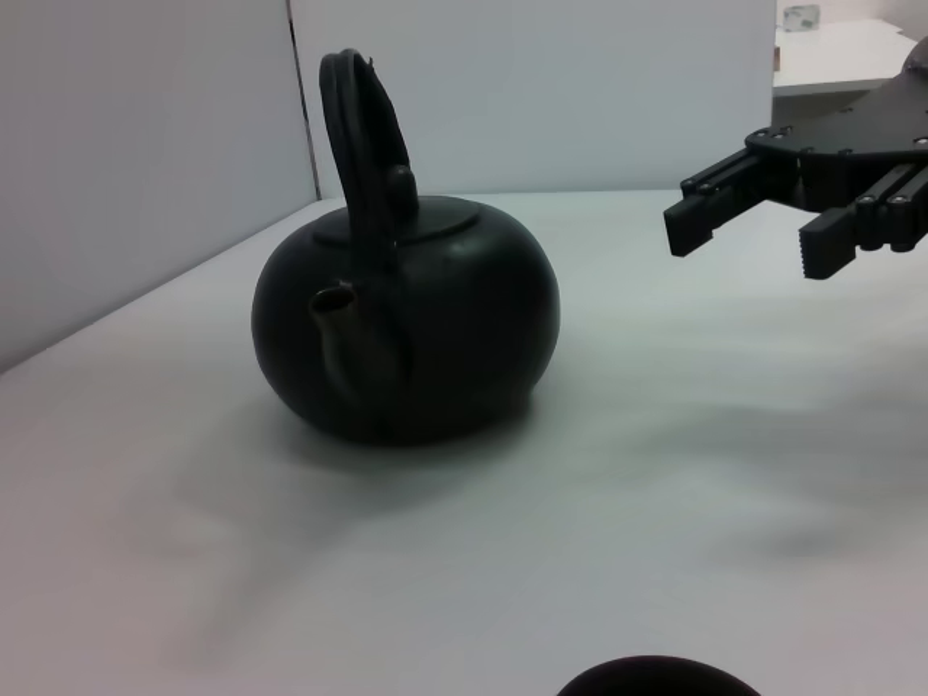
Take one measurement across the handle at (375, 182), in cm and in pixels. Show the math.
Real size ≈ 8.4 cm
Edge pixels: (349, 50), (392, 265)
Size in the image = √((392 - 349)² + (265 - 50)²) = 219 px
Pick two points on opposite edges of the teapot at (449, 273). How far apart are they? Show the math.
Real size ≈ 11.4 cm
Edge pixels: (299, 229), (559, 305)
Size in the image = √((559 - 299)² + (305 - 229)²) = 271 px
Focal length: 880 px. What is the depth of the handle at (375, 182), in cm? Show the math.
Distance = focal length · real size / size in the image = 880 · 8.4 / 219 = 33.8 cm
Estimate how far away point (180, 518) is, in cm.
33.9
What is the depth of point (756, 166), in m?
0.322
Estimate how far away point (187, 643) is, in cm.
27.2
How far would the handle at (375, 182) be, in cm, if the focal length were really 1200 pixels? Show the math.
Distance = focal length · real size / size in the image = 1200 · 8.4 / 219 = 46.0 cm
